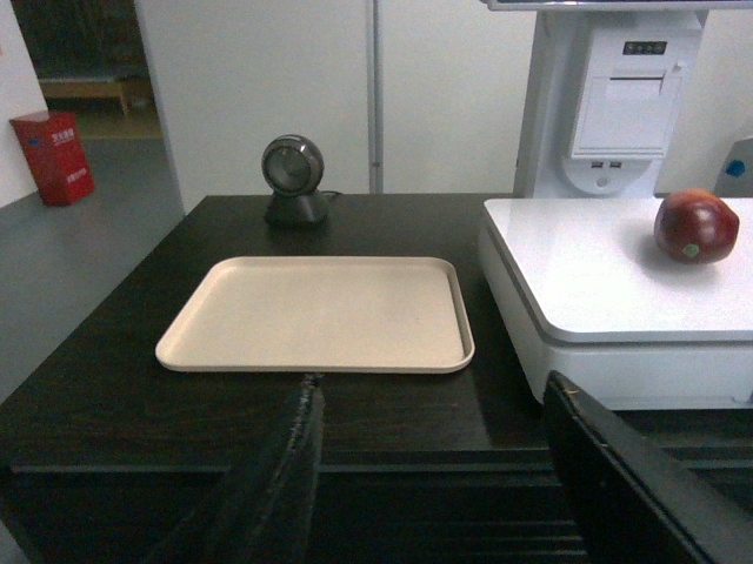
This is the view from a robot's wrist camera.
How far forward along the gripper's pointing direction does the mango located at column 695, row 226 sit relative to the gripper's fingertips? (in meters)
0.289m along the approach axis.
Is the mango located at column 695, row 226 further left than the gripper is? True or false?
False
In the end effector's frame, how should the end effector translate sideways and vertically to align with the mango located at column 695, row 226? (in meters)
It's 0.249m right and 0.082m down.
